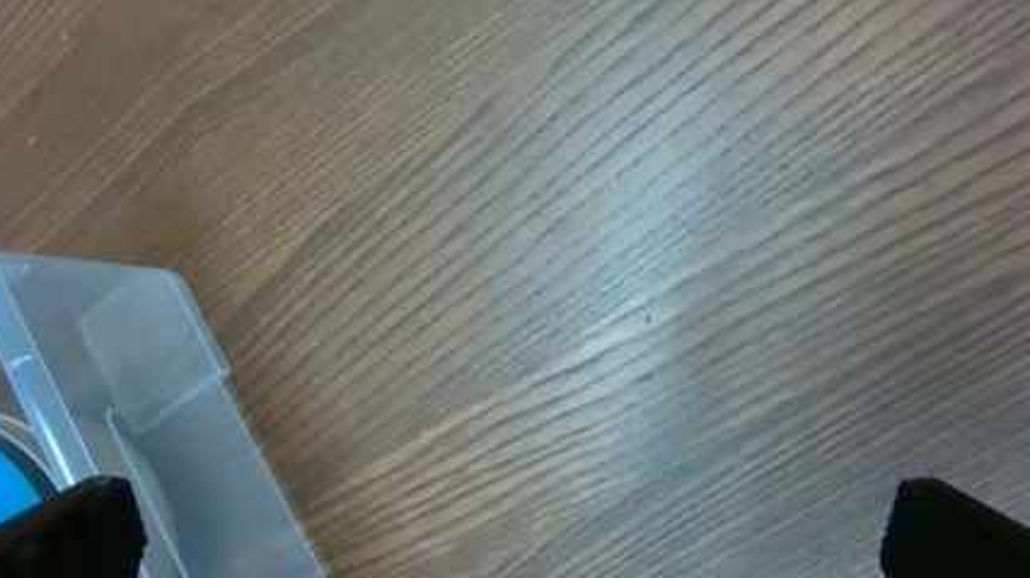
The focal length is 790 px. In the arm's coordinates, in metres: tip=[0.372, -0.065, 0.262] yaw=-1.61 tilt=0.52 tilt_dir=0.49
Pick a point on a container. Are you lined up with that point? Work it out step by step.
Container: pixel (80, 320)
Going straight down, the gripper lands at: (672, 321)
Error right in the picture ≈ -0.274 m
Error up in the picture ≈ -0.003 m
Picture right, in the arm's axes = (cos(yaw), sin(yaw)) = (cos(-1.61), sin(-1.61)) = (-0.039, -0.999)
Picture up, in the arm's axes = (-sin(yaw), cos(yaw)) = (0.999, -0.039)
Move = error right × picture right + error up × picture up = -0.274 × (-0.039, -0.999) + (-0.003) × (0.999, -0.039) = (0.008, 0.274) m
New position = tip + move = (0.372, -0.065) + (0.008, 0.274) = (0.380, 0.209) m
Distance to move = √(0.008² + 0.274²) = 0.274 m
Lined up (within 0.02 m)? 0.274 ≥ 0.02, so no
